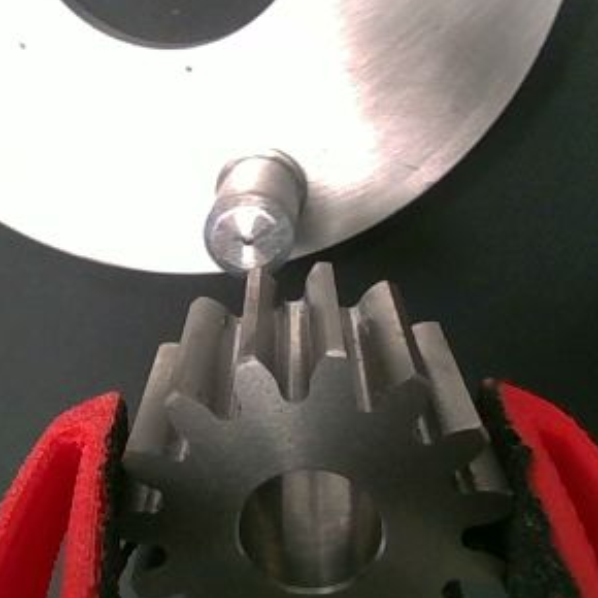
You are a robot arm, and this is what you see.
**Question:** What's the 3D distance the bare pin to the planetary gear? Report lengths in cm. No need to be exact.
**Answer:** Roughly 5 cm in a straight line.

